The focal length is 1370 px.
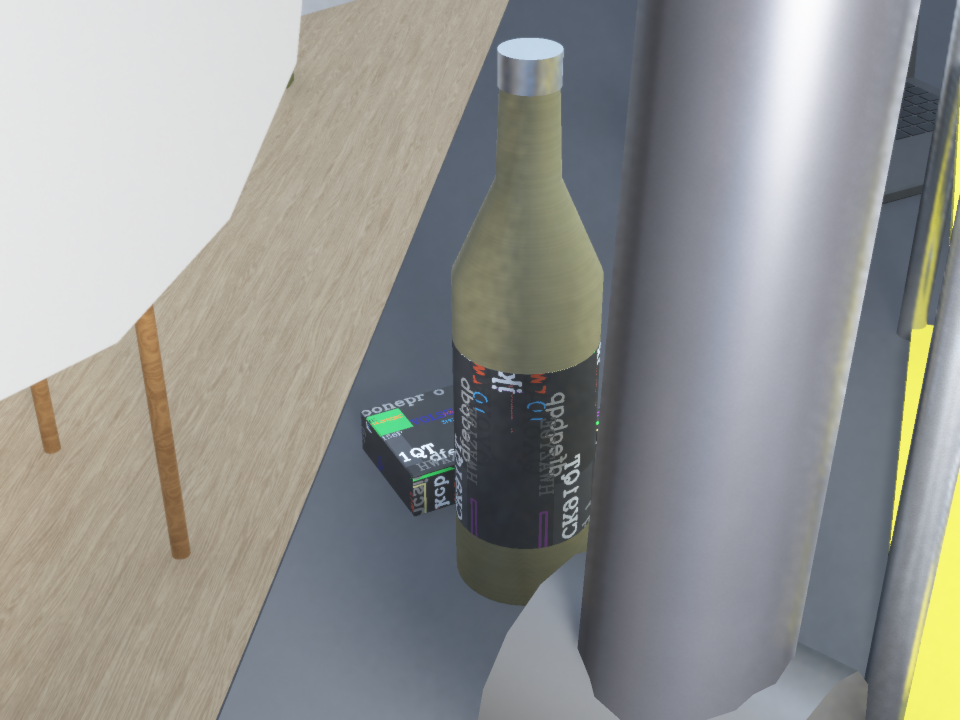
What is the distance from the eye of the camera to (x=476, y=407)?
0.691 m

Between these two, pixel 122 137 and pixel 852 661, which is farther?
pixel 852 661

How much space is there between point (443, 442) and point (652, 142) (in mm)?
468

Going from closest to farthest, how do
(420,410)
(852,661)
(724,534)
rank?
(724,534), (852,661), (420,410)

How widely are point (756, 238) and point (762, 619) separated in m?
0.136

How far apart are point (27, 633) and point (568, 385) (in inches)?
57.19

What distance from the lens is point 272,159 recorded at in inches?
129.83

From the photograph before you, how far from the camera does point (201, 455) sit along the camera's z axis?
226.8 cm

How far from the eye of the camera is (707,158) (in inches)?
14.40

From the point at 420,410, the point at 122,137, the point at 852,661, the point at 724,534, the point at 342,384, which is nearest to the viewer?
the point at 122,137

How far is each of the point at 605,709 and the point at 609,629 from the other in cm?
3.4

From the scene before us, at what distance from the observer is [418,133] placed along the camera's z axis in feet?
11.252

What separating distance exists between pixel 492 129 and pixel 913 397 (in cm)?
55.7

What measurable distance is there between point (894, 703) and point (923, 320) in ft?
1.465

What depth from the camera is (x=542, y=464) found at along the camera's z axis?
69.8 cm

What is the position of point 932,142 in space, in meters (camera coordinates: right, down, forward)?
(0.301, -0.145, 0.911)

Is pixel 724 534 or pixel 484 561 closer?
pixel 724 534

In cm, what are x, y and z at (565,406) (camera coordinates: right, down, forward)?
(4.3, 2.3, 68.4)

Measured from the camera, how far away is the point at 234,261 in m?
2.852

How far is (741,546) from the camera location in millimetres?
422

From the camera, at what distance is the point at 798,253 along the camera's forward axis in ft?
1.229

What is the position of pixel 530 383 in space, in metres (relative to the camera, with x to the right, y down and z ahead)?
(0.025, 0.012, 0.671)

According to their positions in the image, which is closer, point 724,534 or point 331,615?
point 724,534
